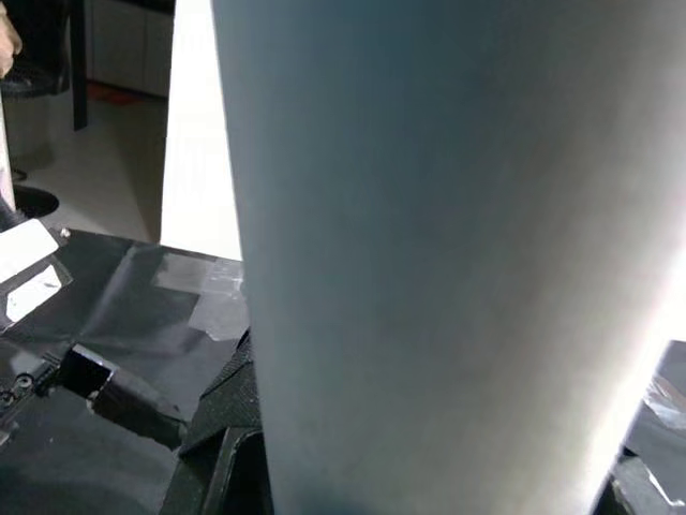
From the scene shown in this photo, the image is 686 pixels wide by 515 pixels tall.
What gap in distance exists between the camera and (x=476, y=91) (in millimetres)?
37

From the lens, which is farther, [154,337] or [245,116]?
[154,337]

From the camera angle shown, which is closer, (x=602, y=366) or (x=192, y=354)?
(x=602, y=366)

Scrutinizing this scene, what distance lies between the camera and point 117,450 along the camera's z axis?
0.803 feet

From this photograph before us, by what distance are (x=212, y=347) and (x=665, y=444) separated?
0.366m

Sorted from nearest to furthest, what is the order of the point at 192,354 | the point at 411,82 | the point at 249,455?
the point at 411,82
the point at 249,455
the point at 192,354

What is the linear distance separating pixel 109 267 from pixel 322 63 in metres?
0.394

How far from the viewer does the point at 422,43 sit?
0.036m

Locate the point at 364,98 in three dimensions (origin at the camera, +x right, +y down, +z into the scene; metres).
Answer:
(0.002, -0.014, 0.040)

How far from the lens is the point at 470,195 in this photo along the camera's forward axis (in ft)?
0.134

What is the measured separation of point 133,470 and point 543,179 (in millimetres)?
273

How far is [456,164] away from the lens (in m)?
0.040

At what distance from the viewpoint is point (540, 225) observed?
0.136 ft

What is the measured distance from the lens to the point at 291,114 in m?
0.043

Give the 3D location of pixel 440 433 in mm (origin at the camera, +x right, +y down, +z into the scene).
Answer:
(12, 22, 52)

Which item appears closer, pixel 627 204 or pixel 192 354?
pixel 627 204

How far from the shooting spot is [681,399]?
0.396m

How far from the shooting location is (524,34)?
0.117 ft

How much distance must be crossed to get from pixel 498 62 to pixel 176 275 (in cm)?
39.4

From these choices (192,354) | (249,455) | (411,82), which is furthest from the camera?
(192,354)

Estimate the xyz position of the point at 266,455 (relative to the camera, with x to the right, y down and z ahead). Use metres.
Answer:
(-0.011, 0.030, 0.063)
